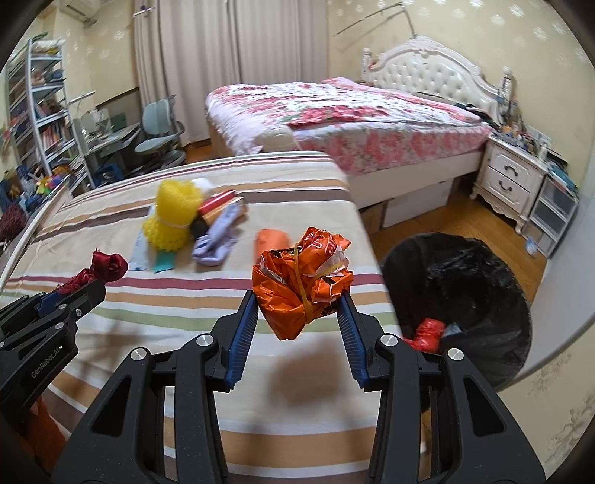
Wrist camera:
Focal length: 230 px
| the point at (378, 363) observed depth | 6.8cm |
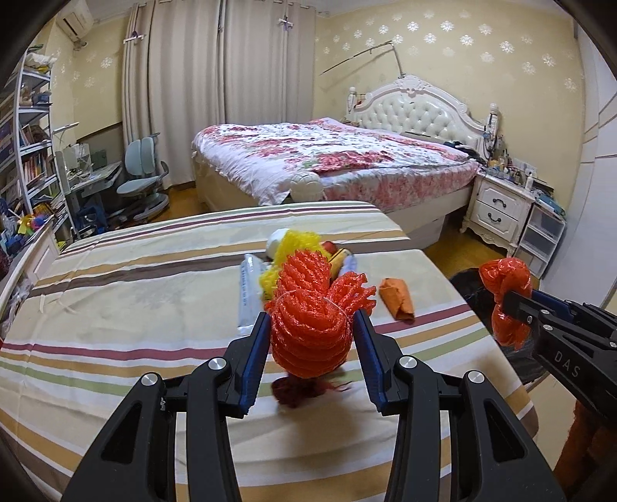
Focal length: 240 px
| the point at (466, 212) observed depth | 168.8cm |
